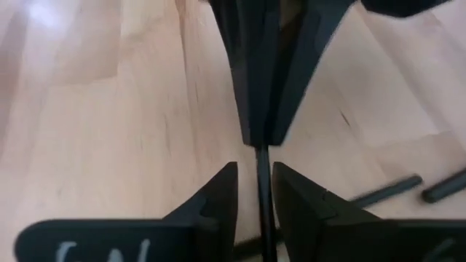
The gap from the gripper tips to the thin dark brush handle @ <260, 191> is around 0.9 cm.
